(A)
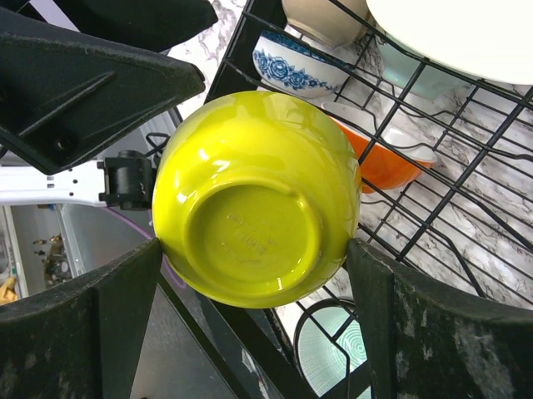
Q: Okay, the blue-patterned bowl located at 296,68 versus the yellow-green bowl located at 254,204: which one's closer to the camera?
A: The yellow-green bowl
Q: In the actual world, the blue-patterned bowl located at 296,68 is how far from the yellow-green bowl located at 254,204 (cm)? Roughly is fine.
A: 23 centimeters
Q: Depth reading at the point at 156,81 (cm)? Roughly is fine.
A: 14 centimeters
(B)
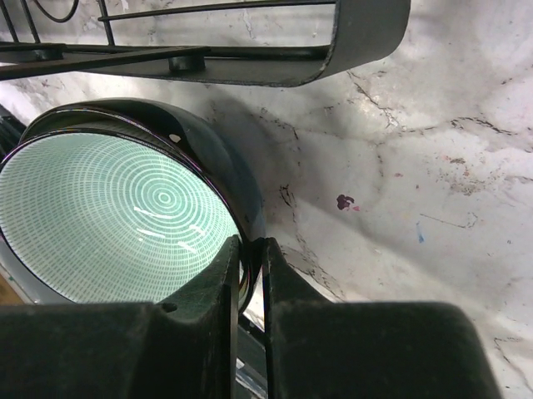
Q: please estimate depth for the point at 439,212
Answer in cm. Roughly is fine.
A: 13 centimeters
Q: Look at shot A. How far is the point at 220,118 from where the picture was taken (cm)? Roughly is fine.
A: 14 centimeters
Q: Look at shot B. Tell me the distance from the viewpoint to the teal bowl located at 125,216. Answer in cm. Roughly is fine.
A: 19 centimeters
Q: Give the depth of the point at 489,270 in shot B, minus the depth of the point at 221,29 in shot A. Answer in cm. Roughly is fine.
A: -41 centimeters
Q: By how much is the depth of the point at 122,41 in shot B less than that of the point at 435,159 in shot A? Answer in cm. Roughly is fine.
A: 12 centimeters
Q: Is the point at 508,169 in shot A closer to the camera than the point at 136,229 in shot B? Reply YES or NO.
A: NO
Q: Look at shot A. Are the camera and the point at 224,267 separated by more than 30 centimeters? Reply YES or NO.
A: NO
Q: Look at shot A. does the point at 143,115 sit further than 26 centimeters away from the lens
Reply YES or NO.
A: NO
